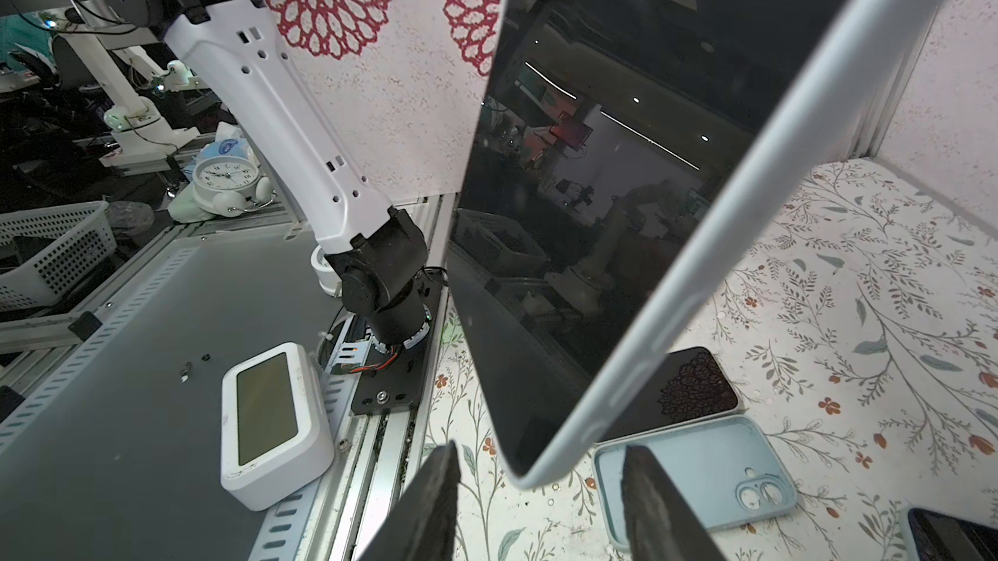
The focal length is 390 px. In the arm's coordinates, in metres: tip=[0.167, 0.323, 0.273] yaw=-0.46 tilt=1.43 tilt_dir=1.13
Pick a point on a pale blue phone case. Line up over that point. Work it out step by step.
Pale blue phone case: at (720, 462)
Going straight down, the gripper lands at: (544, 470)
Gap right in the image ≈ 0.127 m
Gap up in the image ≈ 0.132 m
Image right, in the arm's axes = (cos(yaw), sin(yaw)) = (cos(-0.46), sin(-0.46)) = (0.896, -0.444)
Image up, in the arm's axes = (-sin(yaw), cos(yaw)) = (0.444, 0.896)
Move = gap right * image right + gap up * image up = 0.127 * (0.896, -0.444) + 0.132 * (0.444, 0.896) = (0.172, 0.062) m
New position = tip + move = (0.167, 0.323) + (0.172, 0.062) = (0.339, 0.385) m
Length of the move = sqrt(0.172^2 + 0.062^2) = 0.183 m
Already lined up (within 0.02 m)? 0.183 >= 0.02, so no
